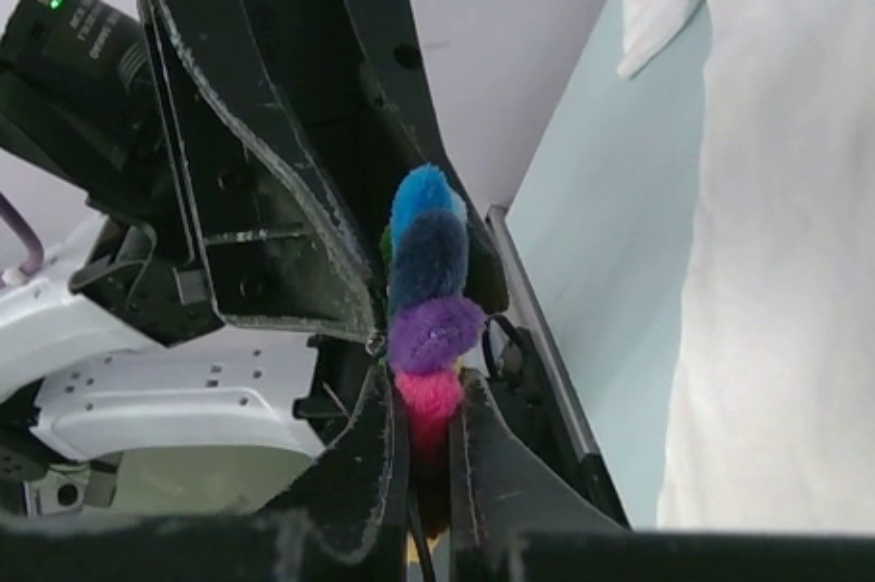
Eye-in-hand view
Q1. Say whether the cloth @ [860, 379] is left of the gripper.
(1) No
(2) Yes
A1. 1

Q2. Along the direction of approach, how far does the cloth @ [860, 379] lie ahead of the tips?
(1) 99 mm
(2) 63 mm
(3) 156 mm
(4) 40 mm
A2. 2

